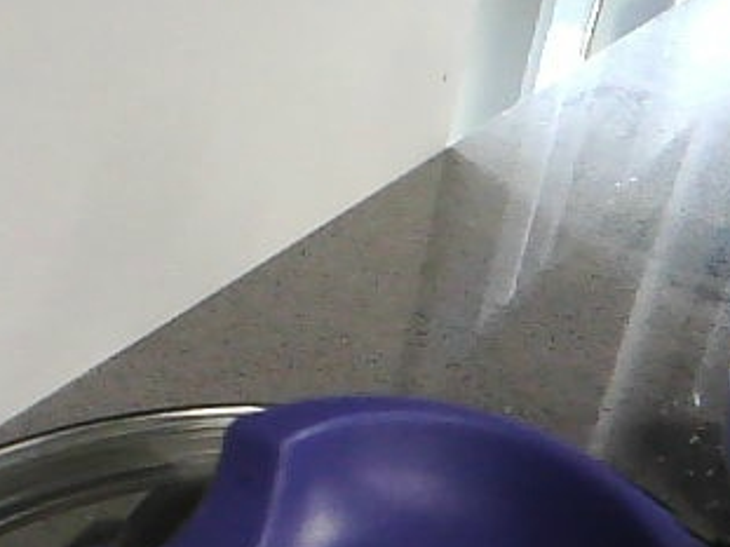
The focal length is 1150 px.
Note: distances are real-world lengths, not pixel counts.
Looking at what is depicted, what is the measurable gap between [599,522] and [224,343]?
49.8cm

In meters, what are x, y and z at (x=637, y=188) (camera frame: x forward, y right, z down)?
(0.860, 0.204, -0.064)

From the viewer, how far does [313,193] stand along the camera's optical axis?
0.70 m

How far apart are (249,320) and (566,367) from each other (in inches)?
6.89

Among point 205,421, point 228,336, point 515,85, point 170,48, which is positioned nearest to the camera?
point 205,421

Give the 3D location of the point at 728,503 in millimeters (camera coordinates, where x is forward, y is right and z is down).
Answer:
(549, 175, 111)

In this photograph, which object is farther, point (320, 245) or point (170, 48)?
point (320, 245)

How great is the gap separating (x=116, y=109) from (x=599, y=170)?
1.561 feet

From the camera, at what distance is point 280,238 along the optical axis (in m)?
0.69

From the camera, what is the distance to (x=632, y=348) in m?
0.66

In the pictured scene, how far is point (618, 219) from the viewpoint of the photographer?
809mm

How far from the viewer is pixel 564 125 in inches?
37.57

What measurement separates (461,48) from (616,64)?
1.149ft

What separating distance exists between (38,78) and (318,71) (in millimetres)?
221

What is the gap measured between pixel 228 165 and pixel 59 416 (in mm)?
155

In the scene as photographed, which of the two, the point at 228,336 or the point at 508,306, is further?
the point at 508,306

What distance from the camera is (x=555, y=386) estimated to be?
61.4 cm

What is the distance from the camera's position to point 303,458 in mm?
110

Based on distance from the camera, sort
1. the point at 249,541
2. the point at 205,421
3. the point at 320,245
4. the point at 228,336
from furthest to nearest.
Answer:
the point at 320,245 > the point at 228,336 > the point at 205,421 > the point at 249,541

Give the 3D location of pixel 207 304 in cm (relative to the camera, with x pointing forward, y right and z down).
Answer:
(62.6, -8.4, 1.6)

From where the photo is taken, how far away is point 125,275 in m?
0.56

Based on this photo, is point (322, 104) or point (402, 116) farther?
point (402, 116)

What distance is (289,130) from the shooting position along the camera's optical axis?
0.64 meters
